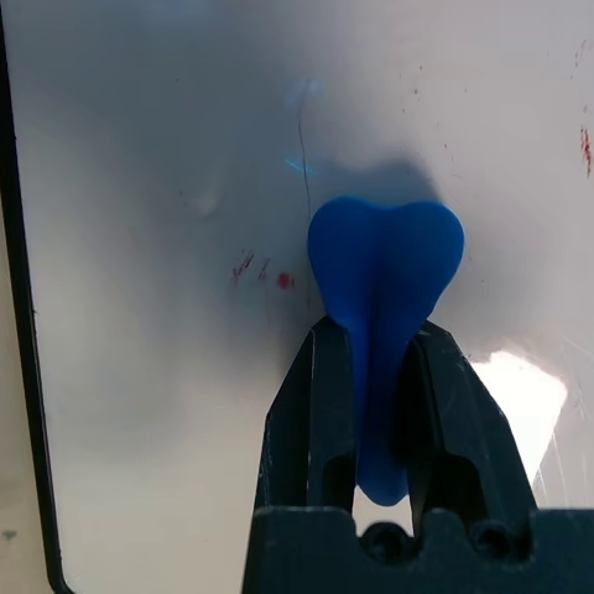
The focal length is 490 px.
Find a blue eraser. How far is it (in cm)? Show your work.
Pixel: (383, 266)
Edge pixels: (374, 500), (387, 205)
Size in pixels = sqrt((387 - 374)**2 + (500 - 205)**2) = 295 px
Actual size ~ 7.0 cm
Distance = focal length * actual size / size in pixels = 490 * 7.0 / 295 = 11.6 cm
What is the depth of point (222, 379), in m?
0.14
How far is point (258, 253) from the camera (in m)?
0.13
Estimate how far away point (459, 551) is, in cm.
6.1
